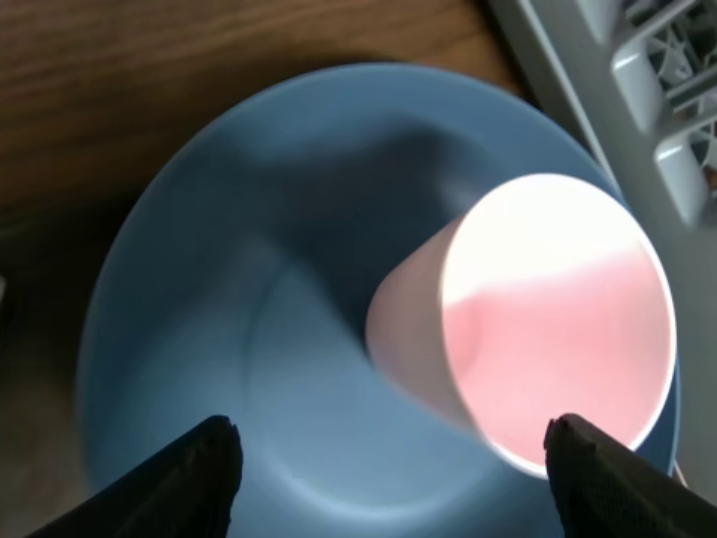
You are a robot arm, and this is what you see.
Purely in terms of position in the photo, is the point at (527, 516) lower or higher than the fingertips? lower
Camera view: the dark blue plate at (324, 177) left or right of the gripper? left
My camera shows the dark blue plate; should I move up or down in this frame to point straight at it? up
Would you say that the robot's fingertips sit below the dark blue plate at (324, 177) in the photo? yes
